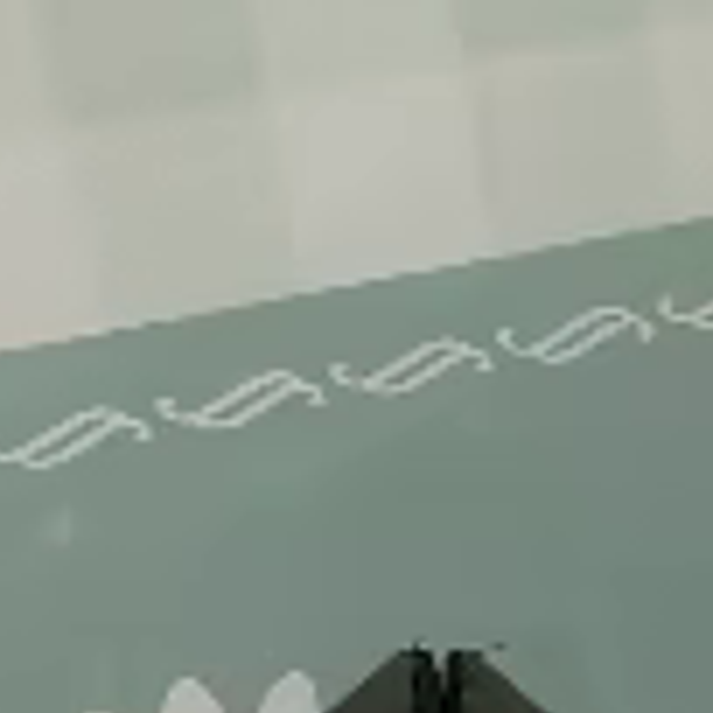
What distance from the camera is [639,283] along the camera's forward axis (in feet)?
1.110

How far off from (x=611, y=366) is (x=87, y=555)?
110mm

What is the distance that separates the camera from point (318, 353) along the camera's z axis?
33.0 centimetres

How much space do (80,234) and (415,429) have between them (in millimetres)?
75

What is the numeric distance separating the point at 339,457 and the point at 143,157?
69 millimetres

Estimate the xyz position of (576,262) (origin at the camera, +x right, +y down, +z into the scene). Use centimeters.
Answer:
(4.4, -1.9, 33.6)

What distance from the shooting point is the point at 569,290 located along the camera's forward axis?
0.336 m

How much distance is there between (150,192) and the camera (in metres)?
0.322

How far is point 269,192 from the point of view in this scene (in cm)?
32.6

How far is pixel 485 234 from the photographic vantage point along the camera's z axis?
1.091 feet

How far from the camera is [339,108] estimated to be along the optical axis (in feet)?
1.070

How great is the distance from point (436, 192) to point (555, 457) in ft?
0.193

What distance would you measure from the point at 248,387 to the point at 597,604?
3.35 inches

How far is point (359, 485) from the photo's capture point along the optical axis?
13.13 inches

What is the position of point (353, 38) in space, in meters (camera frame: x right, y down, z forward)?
(-0.001, -0.061, 0.325)

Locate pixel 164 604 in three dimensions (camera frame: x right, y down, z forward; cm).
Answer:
(-3.8, 4.9, 33.0)

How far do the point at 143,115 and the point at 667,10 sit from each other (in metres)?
0.105

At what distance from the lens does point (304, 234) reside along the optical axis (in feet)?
1.074
